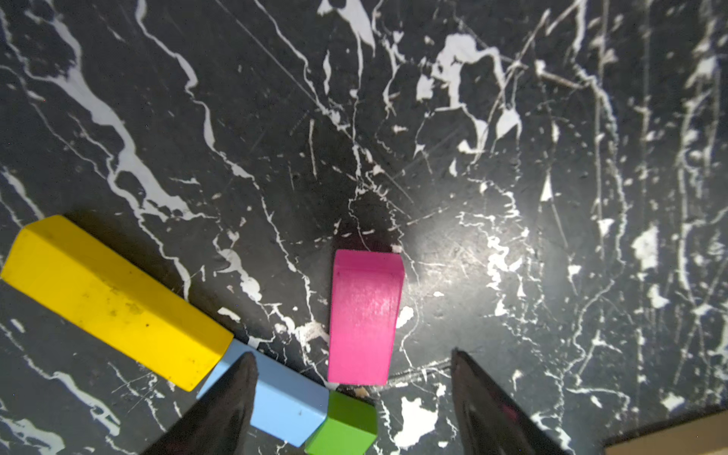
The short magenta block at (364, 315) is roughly 2.7 centimeters across.
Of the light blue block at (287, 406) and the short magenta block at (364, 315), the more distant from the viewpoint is the light blue block.
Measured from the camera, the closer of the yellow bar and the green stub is the yellow bar.
